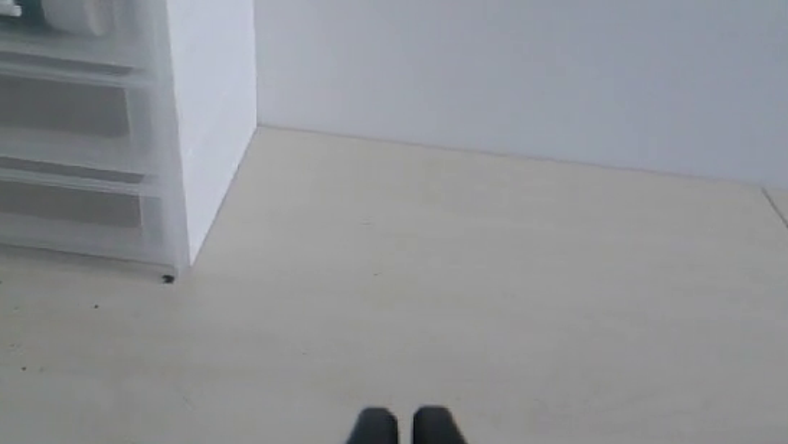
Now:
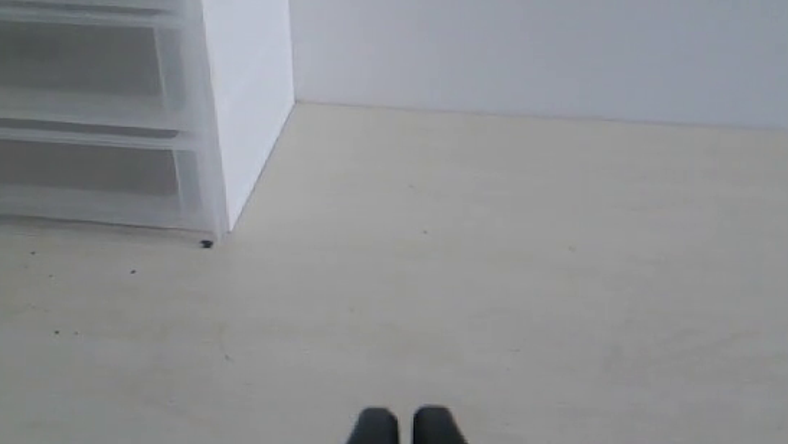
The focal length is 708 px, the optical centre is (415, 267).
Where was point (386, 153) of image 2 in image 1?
[344, 185]
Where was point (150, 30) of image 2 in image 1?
[121, 89]
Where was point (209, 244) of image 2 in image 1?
[171, 279]
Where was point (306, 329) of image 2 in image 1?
[260, 371]
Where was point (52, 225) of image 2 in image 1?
[17, 253]
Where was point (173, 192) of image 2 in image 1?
[137, 230]
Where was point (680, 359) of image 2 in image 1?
[598, 409]
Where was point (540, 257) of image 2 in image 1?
[481, 301]
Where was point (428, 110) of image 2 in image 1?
[386, 140]
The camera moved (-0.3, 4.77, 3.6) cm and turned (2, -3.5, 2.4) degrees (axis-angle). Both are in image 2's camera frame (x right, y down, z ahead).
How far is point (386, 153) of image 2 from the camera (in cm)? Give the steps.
In image 1: (344, 185)
Lens distortion: small
With the camera's turn undone = (344, 185) rotated by (-2, 3.5, -2.4) degrees = (385, 212)
Disparity in y = 212 - 153 = 59 px
Pixels from centre = 212 - 267 = -55 px
Depth = (focal length * move down - pixels from centre * move ahead) / disparity = (708 * 4.77 - (-55) * 3.6) / 59 = (3377.16 - (-198)) / 59 = 3575.16 / 59 = 60.6 cm
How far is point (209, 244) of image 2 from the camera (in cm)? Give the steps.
In image 1: (171, 279)
Lens distortion: small
With the camera's turn undone = (171, 279) rotated by (-2, 3.5, -2.4) degrees = (219, 312)
Disparity in y = 312 - 244 = 68 px
Pixels from centre = 312 - 267 = 45 px
Depth = (focal length * move down - pixels from centre * move ahead) / disparity = (708 * 4.77 - 45 * 3.6) / 68 = (3377.16 - 162) / 68 = 3215.16 / 68 = 47.3 cm
